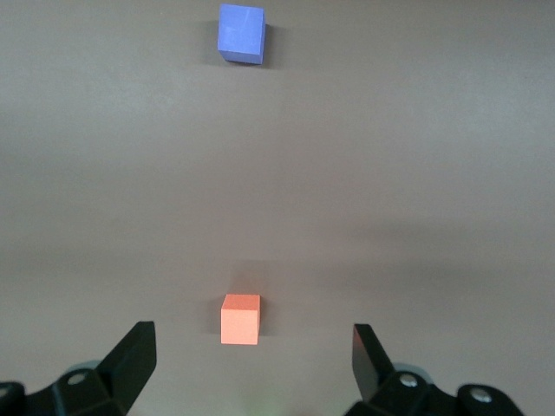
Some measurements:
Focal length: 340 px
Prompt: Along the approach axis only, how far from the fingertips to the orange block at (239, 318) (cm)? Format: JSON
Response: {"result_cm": 36.2}

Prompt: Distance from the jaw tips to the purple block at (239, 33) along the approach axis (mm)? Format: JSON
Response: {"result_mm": 330}

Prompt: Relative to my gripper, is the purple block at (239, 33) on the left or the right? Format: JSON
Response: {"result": "left"}

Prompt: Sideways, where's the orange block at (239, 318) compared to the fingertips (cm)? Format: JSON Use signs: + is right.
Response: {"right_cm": -5.0}

